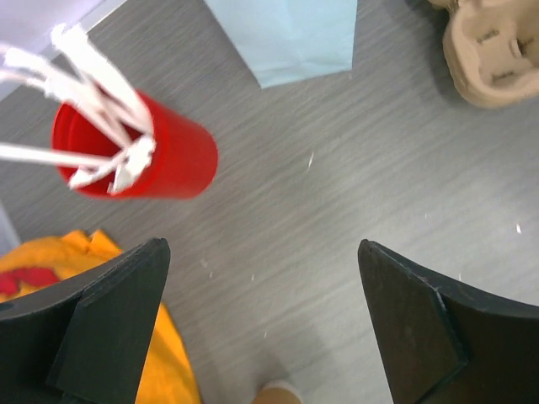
What lateral offset separates the orange cloth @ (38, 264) from the gripper's fingertips?
left by 0.267 m
How much more must the gripper move forward for its fingers to be level with the orange cloth?
around 0.110 m
